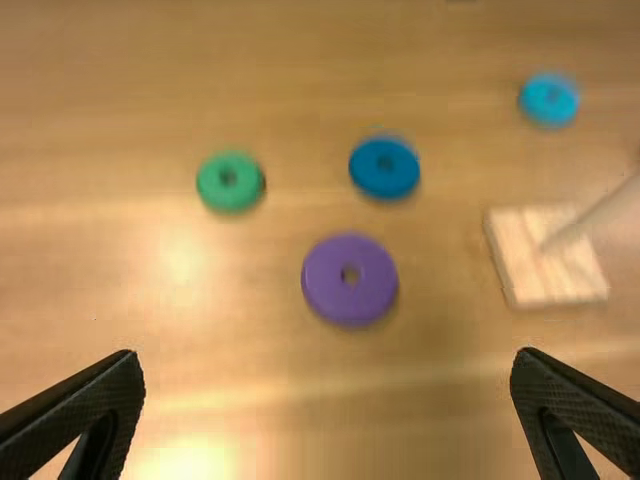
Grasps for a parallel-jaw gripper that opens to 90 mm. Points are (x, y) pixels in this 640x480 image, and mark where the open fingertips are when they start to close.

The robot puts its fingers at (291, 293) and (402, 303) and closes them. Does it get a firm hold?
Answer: Yes

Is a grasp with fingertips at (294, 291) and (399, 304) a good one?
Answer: Yes

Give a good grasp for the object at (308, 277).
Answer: [[297, 262], [399, 304]]

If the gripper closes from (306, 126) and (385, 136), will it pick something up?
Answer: No

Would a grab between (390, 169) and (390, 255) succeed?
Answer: No

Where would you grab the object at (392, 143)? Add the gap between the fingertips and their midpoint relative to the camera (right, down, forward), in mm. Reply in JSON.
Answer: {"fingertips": [[339, 158], [427, 188]], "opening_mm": 87, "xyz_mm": [56, -61, 370]}

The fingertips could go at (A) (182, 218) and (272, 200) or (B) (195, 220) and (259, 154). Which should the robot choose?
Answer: B

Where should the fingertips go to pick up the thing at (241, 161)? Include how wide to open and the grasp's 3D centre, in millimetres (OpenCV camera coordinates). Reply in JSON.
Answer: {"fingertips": [[186, 196], [273, 178]], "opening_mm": 78, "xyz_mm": [-83, -46, 351]}

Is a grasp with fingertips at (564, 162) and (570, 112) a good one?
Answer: No

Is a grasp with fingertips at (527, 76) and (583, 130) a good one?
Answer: Yes

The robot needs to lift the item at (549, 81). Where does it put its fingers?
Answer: [[513, 87], [577, 125]]

